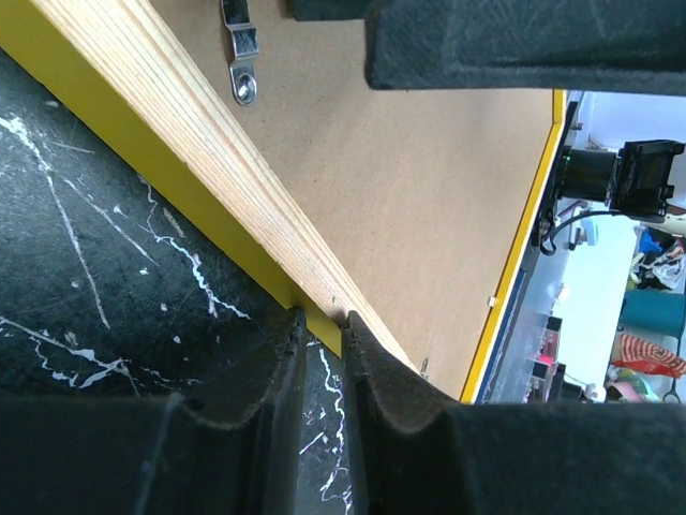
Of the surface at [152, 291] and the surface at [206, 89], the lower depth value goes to the surface at [206, 89].
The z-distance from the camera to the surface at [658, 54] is 0.080 m.
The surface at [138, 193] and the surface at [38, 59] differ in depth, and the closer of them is the surface at [38, 59].
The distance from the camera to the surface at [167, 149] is 0.082 m.
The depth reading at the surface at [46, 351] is 0.087 m.
